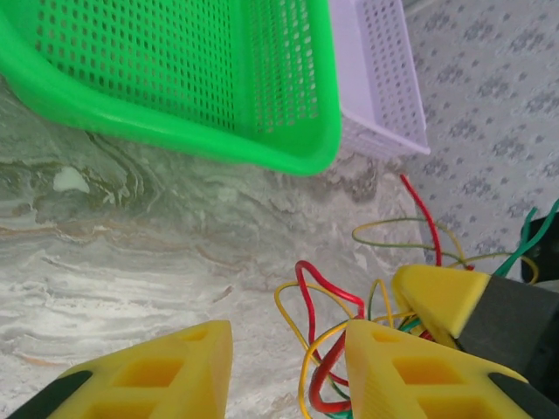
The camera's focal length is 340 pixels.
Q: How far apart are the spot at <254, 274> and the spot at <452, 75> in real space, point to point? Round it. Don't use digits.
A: sixty centimetres
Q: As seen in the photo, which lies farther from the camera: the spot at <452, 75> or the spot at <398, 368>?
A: the spot at <452, 75>
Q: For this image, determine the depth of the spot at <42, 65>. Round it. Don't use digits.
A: fourteen centimetres
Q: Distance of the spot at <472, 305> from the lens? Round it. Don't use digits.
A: sixteen centimetres
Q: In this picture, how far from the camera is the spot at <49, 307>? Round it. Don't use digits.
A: twenty-one centimetres
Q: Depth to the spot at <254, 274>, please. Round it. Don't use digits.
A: thirty-three centimetres
